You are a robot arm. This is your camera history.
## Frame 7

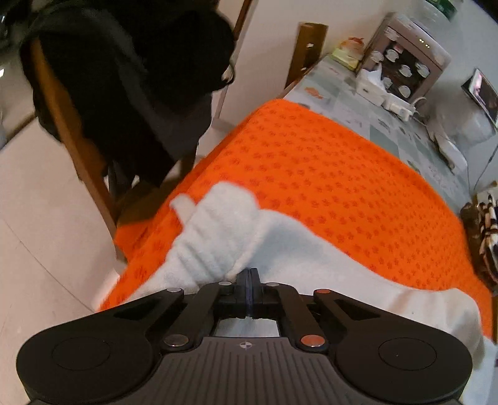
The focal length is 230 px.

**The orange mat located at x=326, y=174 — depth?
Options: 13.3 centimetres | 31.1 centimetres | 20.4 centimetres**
31.1 centimetres

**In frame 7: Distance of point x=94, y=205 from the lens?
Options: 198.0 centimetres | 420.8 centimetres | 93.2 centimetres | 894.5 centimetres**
93.2 centimetres

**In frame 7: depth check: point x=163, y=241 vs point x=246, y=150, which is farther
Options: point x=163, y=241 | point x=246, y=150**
point x=246, y=150

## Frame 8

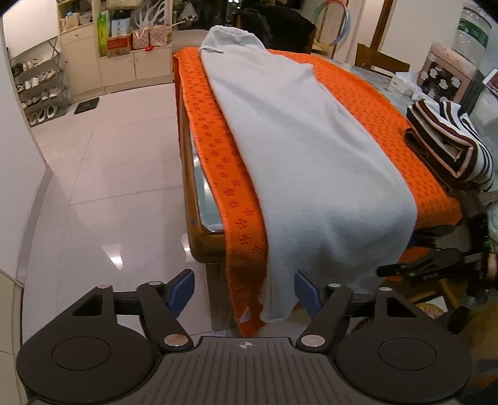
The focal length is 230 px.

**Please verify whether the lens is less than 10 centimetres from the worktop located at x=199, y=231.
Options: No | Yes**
No

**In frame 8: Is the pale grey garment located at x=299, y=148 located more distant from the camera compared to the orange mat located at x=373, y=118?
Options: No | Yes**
No

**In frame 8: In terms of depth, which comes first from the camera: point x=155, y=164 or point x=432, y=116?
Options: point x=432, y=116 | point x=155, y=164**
point x=432, y=116

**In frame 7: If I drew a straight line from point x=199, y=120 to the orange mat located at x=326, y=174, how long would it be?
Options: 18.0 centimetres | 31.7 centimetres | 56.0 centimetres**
31.7 centimetres

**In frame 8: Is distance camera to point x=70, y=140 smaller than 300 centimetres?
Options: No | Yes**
Yes

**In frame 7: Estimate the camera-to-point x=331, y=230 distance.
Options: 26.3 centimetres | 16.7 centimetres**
26.3 centimetres

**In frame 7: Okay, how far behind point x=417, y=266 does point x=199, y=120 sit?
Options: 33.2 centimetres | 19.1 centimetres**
19.1 centimetres

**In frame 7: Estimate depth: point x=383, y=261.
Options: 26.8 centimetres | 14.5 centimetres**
26.8 centimetres

